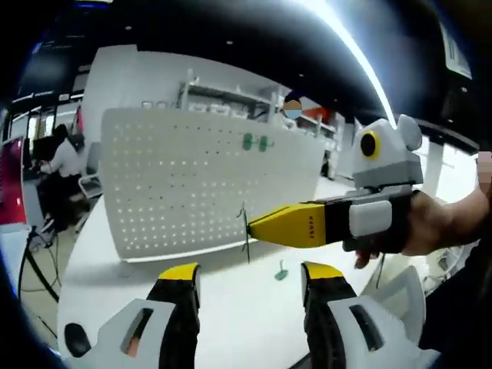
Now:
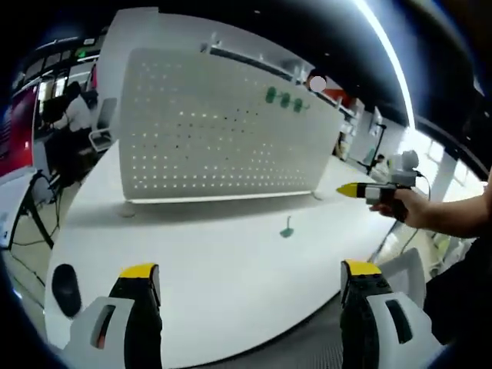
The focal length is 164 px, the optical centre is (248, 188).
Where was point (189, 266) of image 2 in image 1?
hidden
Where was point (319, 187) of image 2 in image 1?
hidden
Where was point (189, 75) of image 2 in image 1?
[162, 134]
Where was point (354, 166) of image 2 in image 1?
[343, 183]
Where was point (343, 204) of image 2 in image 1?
hidden
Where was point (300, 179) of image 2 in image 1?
hidden
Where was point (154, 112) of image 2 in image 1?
[134, 175]
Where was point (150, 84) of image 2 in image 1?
[125, 146]
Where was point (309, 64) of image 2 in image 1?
[285, 88]
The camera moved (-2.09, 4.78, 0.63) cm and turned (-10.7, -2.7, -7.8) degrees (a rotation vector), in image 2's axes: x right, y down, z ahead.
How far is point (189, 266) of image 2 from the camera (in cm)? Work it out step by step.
Match in image 1: hidden, so can't triangulate
Depth by eye ≈ 26.2 cm
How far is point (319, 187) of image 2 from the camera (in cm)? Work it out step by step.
Match in image 1: hidden, so can't triangulate
Depth by eye ≈ 77.3 cm
